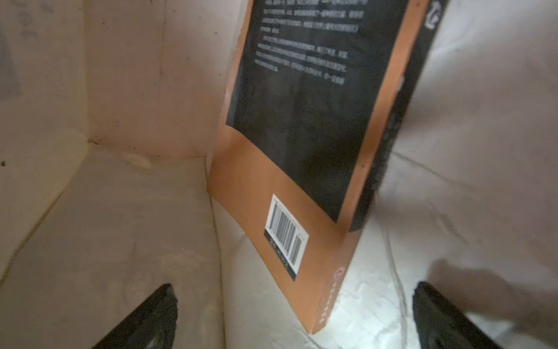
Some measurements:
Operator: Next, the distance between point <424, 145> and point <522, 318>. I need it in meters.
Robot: 0.053 m.
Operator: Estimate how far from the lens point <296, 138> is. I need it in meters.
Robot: 0.135 m.
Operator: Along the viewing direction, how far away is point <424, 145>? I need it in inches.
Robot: 3.5 in.
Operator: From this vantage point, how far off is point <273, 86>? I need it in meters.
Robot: 0.148 m.
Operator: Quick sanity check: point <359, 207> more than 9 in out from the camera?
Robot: No.
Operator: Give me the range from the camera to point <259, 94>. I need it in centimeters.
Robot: 16.4 cm.
